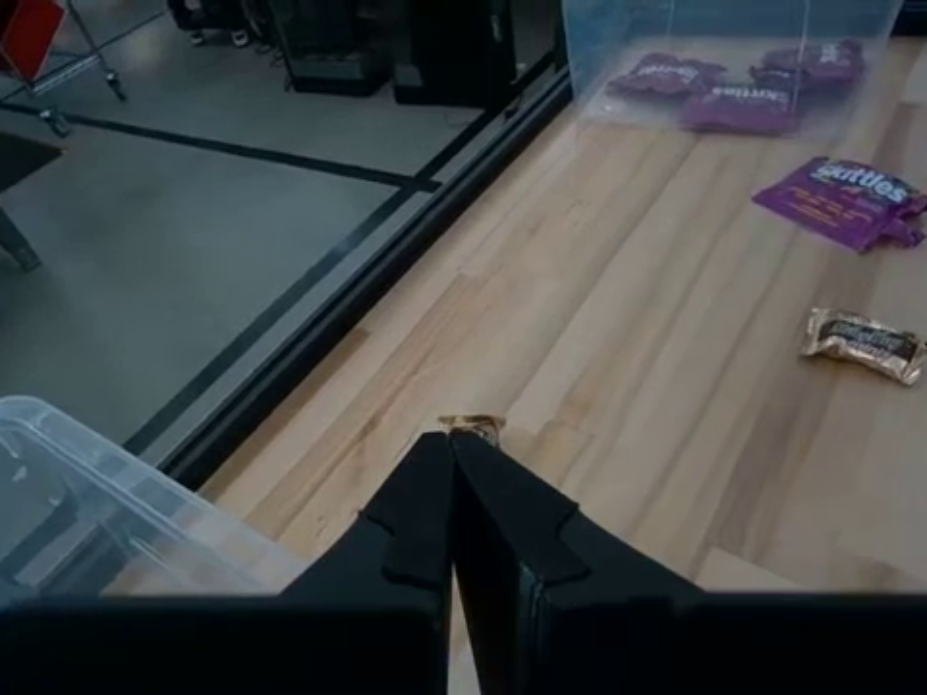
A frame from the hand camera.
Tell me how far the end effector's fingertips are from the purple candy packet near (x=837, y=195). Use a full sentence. The purple candy packet near (x=837, y=195) lies roughly 42.1 centimeters from the fingertips.
